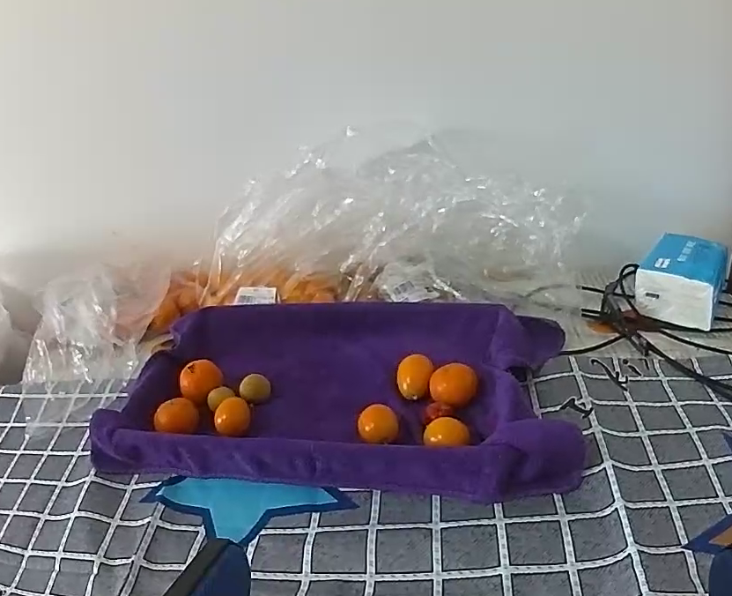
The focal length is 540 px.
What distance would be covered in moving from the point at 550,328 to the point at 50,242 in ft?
2.329

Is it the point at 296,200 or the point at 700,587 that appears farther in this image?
the point at 296,200

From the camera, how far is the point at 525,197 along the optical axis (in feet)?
1.764

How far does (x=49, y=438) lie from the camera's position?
1.565 ft

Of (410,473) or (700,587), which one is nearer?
(700,587)

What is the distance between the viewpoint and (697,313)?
493mm

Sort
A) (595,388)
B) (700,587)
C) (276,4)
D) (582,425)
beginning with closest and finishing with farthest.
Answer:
(700,587) < (582,425) < (595,388) < (276,4)

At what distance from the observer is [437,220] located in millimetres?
598

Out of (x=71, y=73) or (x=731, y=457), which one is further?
(x=71, y=73)

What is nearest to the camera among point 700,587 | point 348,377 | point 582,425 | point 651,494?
point 700,587

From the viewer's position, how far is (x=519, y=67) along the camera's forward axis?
1.901ft

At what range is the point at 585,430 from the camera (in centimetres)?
38.2

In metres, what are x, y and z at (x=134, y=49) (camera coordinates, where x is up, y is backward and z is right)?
(0.324, -0.605, -0.309)

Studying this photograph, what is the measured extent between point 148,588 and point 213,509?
0.083m

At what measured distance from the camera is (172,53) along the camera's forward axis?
0.606 m

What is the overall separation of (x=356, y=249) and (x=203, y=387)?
0.250 meters

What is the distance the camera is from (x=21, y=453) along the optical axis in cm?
46.1

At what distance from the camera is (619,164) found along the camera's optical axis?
2.003 feet

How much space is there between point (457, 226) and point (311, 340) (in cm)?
20.2

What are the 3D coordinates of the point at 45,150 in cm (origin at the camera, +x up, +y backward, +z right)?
(22.7, -66.8, -46.9)

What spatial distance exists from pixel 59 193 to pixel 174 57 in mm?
258

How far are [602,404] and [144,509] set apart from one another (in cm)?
38.2

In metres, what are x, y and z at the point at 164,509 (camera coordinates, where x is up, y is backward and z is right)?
(-0.152, -0.377, -0.162)
